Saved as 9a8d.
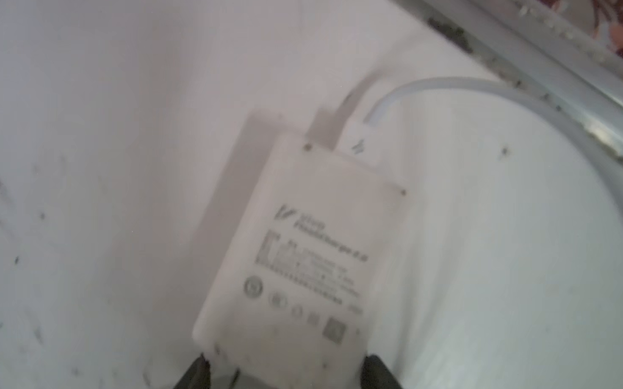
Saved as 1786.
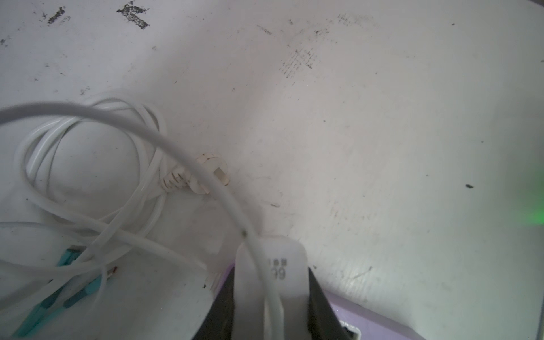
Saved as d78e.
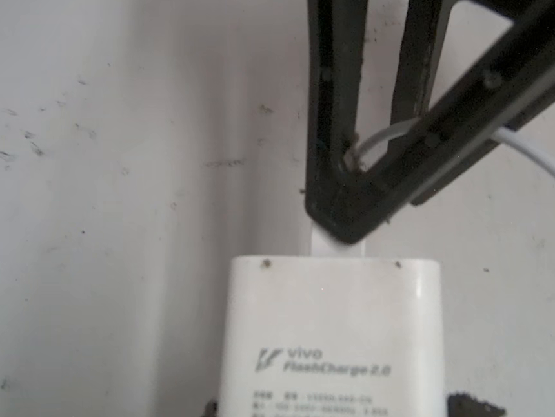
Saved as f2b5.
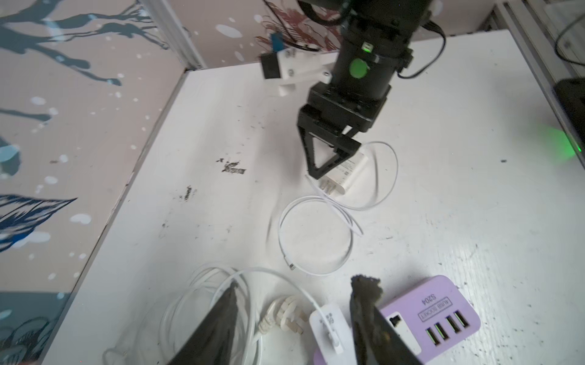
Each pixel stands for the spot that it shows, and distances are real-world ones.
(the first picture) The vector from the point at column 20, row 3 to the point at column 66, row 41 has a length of 2.2 centimetres.
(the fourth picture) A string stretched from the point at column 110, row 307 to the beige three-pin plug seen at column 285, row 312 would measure 28.2 centimetres.
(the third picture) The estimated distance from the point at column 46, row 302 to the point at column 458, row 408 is 19.0 centimetres.
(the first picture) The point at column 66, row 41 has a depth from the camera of 9.6 centimetres.
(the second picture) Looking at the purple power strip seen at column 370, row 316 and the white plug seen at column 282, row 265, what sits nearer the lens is the white plug.
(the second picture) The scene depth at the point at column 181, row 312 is 15.1 centimetres.
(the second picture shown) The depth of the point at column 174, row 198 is 17.5 centimetres.
